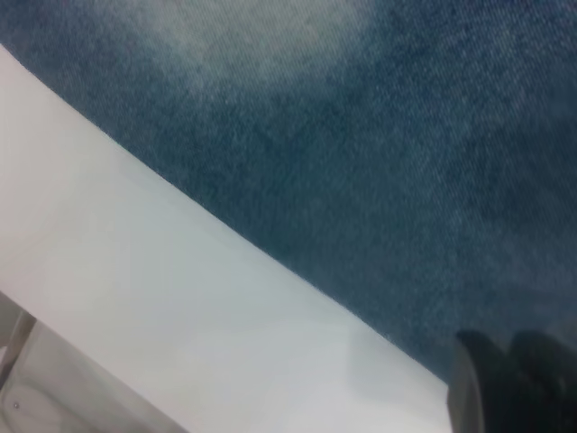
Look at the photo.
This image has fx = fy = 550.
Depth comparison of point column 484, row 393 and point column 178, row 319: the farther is point column 178, row 319.
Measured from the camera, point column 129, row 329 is 23.8 cm away.
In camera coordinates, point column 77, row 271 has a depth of 24.4 cm.
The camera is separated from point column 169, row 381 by 23.5 cm.
